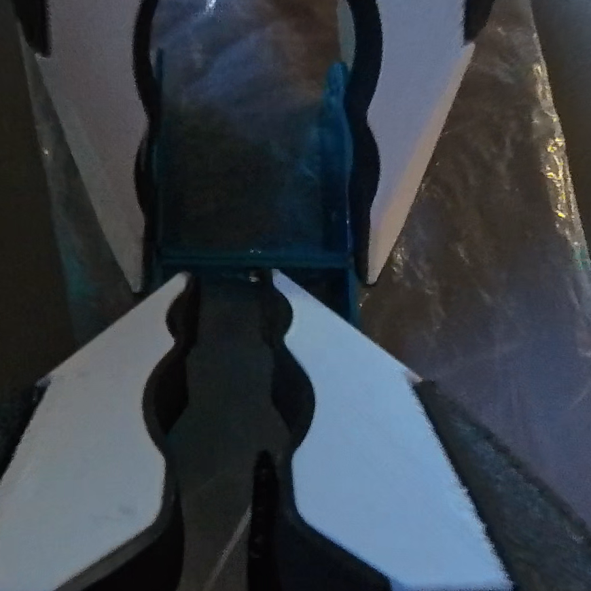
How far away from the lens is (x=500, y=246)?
0.651ft

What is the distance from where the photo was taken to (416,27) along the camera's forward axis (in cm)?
12.1

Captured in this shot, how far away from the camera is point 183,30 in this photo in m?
0.184

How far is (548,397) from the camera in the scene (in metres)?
0.193

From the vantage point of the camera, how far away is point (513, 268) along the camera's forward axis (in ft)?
0.650

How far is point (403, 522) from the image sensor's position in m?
0.071

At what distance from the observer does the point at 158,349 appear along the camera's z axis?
100 mm

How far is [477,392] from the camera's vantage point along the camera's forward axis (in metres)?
0.188

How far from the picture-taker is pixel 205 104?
0.598 feet
